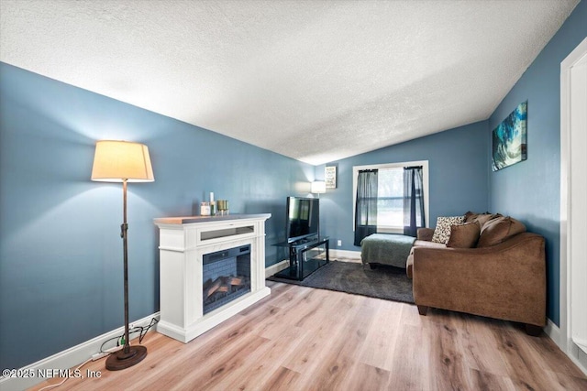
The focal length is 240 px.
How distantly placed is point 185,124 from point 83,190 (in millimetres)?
1093

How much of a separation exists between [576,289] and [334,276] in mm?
2434

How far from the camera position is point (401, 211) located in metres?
4.53

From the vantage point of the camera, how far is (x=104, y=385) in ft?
4.77

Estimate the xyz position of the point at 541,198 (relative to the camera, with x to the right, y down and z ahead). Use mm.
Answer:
(2214, 25, 2104)

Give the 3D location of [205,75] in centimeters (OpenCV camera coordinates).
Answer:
(-66, -90, 176)

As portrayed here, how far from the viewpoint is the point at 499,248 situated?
2.09 metres

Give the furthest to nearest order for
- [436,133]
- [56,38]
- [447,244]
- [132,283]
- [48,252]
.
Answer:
[436,133]
[447,244]
[132,283]
[48,252]
[56,38]

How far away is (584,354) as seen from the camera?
5.00 feet

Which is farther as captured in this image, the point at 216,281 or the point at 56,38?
the point at 216,281

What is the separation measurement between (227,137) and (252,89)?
3.58ft

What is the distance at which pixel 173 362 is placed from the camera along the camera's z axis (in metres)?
1.68

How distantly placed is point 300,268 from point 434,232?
2303mm

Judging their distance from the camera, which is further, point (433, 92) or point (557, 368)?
point (433, 92)

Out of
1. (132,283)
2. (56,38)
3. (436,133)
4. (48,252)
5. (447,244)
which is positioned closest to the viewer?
(56,38)

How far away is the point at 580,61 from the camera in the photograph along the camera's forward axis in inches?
63.3

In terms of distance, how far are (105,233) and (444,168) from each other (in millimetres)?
4861

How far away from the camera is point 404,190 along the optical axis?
4.43 metres

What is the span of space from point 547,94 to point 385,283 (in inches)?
102

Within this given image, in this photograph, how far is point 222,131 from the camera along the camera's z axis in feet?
9.28

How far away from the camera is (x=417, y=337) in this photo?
1957 mm

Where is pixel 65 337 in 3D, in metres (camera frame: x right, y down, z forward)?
(-1.56, 0.97, 1.62)

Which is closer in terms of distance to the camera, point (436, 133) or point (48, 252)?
point (48, 252)
